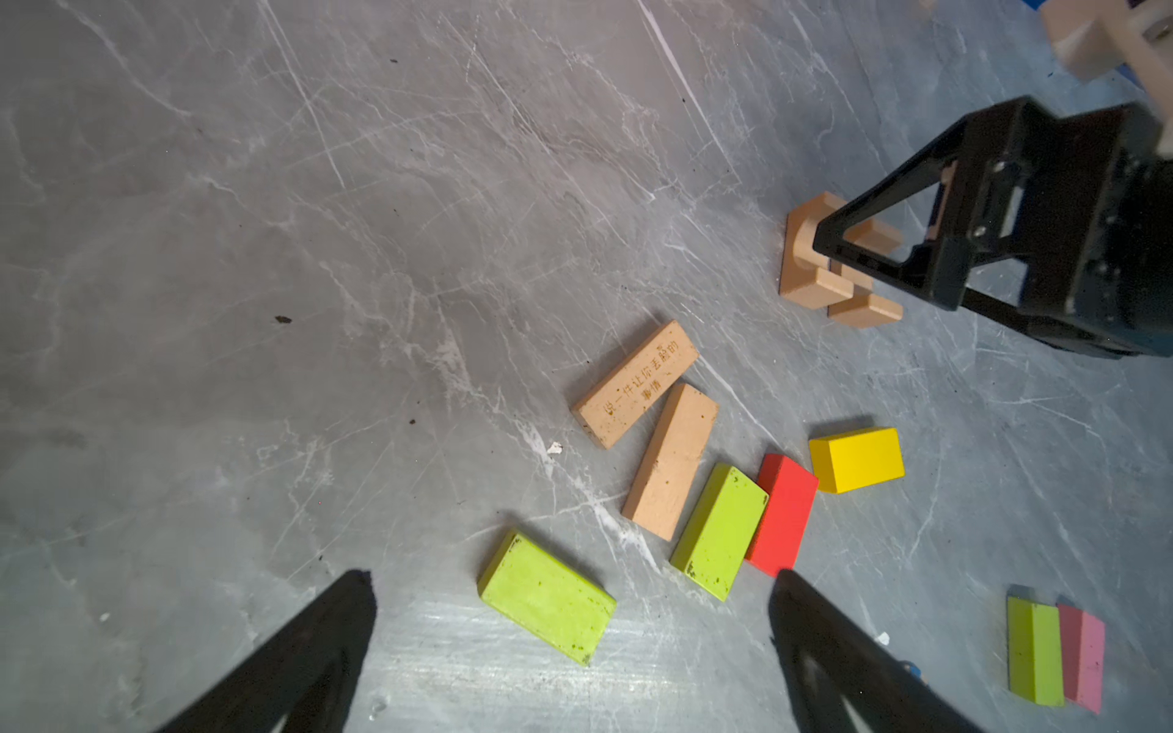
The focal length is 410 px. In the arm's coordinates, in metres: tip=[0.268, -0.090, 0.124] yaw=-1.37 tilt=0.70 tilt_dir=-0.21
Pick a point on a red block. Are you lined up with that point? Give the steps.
Red block: at (784, 514)
Where the gripper would land if lowered vertically: (493, 511)
Offset right in the image ≈ 0.164 m
Offset up in the image ≈ -0.009 m
Image right, in the arm's axes = (cos(yaw), sin(yaw)) = (cos(-1.37), sin(-1.37)) = (0.199, -0.980)
Image up, in the arm's axes = (-sin(yaw), cos(yaw)) = (0.980, 0.199)
Move = offset right × image right + offset up × image up = 0.164 × (0.199, -0.980) + (-0.009) × (0.980, 0.199) = (0.024, -0.163) m
New position = tip + move = (0.268, -0.090) + (0.024, -0.163) = (0.292, -0.253) m
Distance to move = √(0.024² + (-0.163)²) = 0.165 m
Lined up (within 0.02 m)? 0.165 ≥ 0.02, so no
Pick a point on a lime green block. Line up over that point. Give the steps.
Lime green block: at (719, 532)
Where the gripper would land if lowered vertically: (493, 511)
Offset right in the image ≈ 0.119 m
Offset up in the image ≈ -0.015 m
Image right, in the arm's axes = (cos(yaw), sin(yaw)) = (cos(-1.37), sin(-1.37)) = (0.199, -0.980)
Image up, in the arm's axes = (-sin(yaw), cos(yaw)) = (0.980, 0.199)
Move = offset right × image right + offset up × image up = 0.119 × (0.199, -0.980) + (-0.015) × (0.980, 0.199) = (0.009, -0.120) m
New position = tip + move = (0.268, -0.090) + (0.009, -0.120) = (0.277, -0.210) m
Distance to move = √(0.009² + (-0.120)²) = 0.120 m
Lined up to begin with (within 0.02 m)? 0.120 ≥ 0.02, so no
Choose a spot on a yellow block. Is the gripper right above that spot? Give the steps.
Yellow block: at (857, 460)
Where the gripper would land if lowered vertically: (493, 511)
Offset right in the image ≈ 0.223 m
Offset up in the image ≈ 0.018 m
Image right, in the arm's axes = (cos(yaw), sin(yaw)) = (cos(-1.37), sin(-1.37)) = (0.199, -0.980)
Image up, in the arm's axes = (-sin(yaw), cos(yaw)) = (0.980, 0.199)
Move = offset right × image right + offset up × image up = 0.223 × (0.199, -0.980) + 0.018 × (0.980, 0.199) = (0.062, -0.215) m
New position = tip + move = (0.268, -0.090) + (0.062, -0.215) = (0.330, -0.305) m
Distance to move = √(0.062² + (-0.215)²) = 0.224 m
Lined up (within 0.02 m)? 0.224 ≥ 0.02, so no
